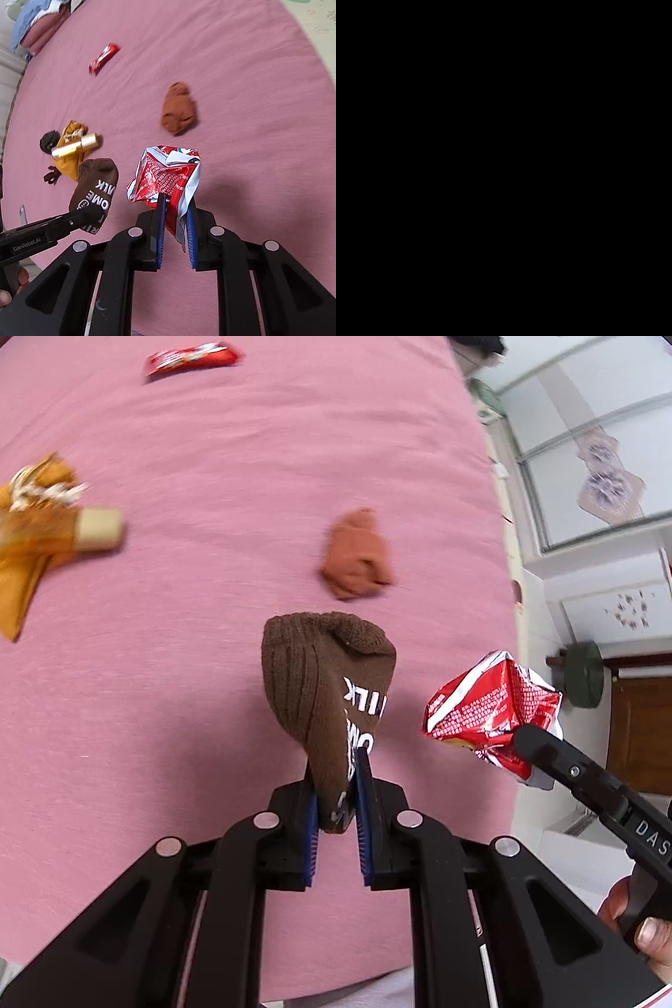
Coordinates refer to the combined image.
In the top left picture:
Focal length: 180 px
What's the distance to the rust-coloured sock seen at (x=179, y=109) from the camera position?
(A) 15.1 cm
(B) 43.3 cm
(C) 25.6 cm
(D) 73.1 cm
C
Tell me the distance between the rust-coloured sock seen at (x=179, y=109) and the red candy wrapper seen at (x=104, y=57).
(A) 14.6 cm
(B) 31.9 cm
B
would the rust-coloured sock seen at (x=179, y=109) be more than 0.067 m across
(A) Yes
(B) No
B
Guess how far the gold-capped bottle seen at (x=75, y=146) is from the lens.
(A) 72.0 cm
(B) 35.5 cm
B
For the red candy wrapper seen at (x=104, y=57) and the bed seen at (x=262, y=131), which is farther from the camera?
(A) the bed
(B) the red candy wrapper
B
